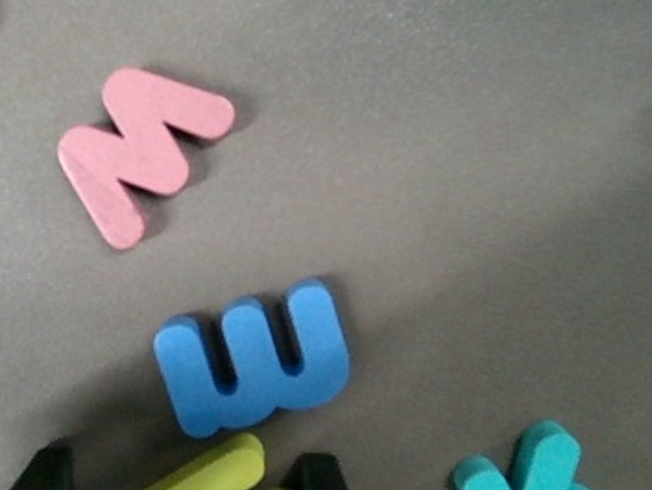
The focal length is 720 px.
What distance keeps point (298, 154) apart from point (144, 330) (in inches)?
1.87

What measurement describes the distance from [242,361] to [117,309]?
28 mm

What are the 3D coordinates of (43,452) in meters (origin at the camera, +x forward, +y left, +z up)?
(0.146, 0.060, -0.044)

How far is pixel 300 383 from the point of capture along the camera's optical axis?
142 mm

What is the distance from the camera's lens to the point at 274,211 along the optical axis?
14.5 centimetres

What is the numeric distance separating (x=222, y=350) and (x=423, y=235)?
1.86 inches

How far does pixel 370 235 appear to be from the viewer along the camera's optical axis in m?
0.15

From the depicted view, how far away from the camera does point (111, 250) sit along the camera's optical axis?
0.14 meters

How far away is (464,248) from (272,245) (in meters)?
0.04

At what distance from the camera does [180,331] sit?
0.14 m

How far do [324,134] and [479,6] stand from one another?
3.9 cm

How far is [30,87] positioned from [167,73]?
27 millimetres

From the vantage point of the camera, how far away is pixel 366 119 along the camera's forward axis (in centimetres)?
14.4

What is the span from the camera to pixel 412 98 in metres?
0.14

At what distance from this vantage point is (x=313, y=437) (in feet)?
0.50

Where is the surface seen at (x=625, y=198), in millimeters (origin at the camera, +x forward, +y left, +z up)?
(153, -60, 9)

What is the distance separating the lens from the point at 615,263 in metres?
0.15

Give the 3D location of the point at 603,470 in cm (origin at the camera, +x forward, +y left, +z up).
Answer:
(16.0, -5.8, -4.8)
